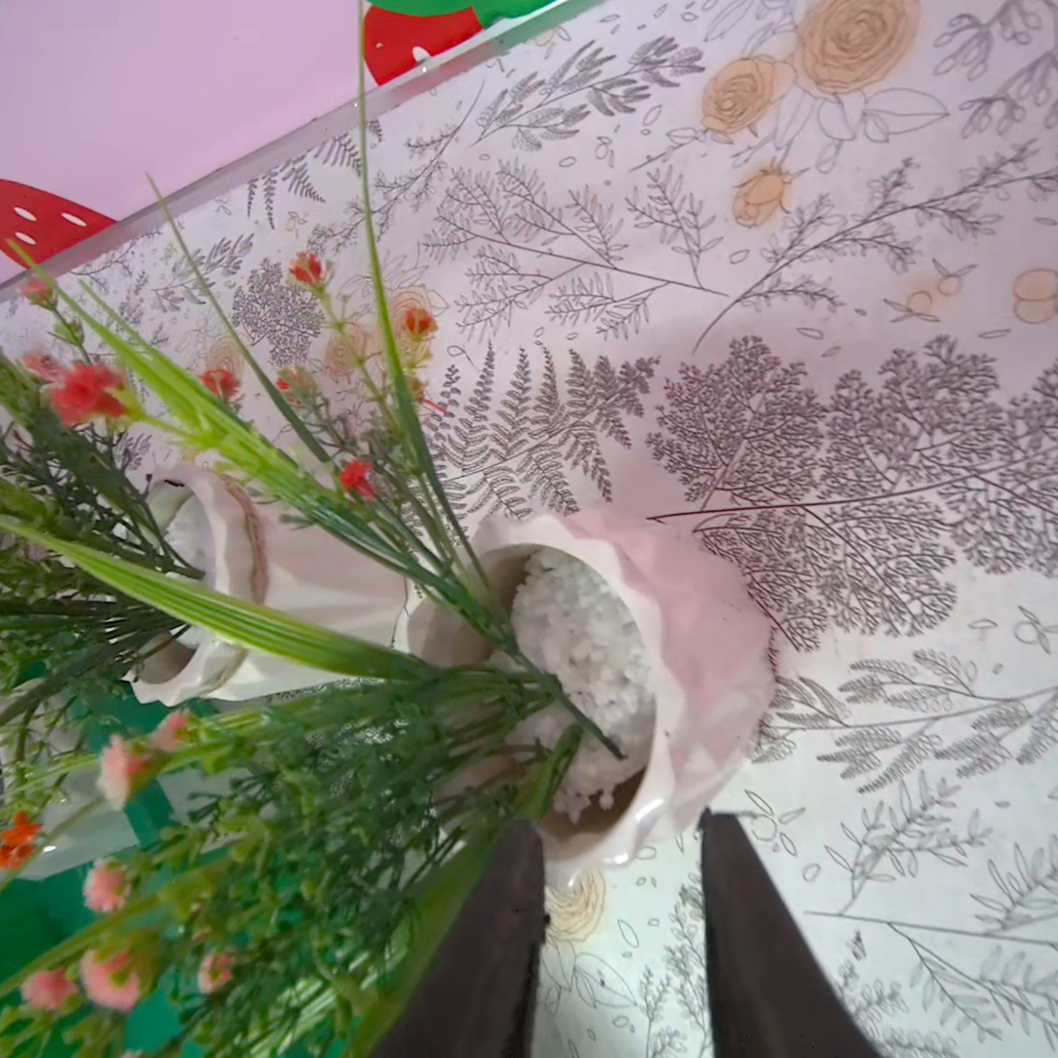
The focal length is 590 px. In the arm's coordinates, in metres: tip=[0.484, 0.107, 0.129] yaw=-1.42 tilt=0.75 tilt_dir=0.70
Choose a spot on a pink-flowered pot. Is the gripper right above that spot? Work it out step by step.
Pink-flowered pot: at (696, 659)
Going straight down, the gripper lands at: (726, 771)
Offset right in the image ≈ -0.003 m
Offset up in the image ≈ 0.027 m
Image right, in the arm's axes = (cos(yaw), sin(yaw)) = (cos(-1.42), sin(-1.42)) = (0.150, -0.989)
Image up, in the arm's axes = (-sin(yaw), cos(yaw)) = (0.989, 0.150)
Move = offset right × image right + offset up × image up = -0.003 × (0.150, -0.989) + 0.027 × (0.989, 0.150) = (0.026, 0.007) m
Goal = tip + move = (0.484, 0.107) + (0.026, 0.007) = (0.510, 0.114) m
Length of the move = √(0.026² + 0.007²) = 0.027 m
Lined up (within 0.02 m)? 0.027 ≥ 0.02, so no
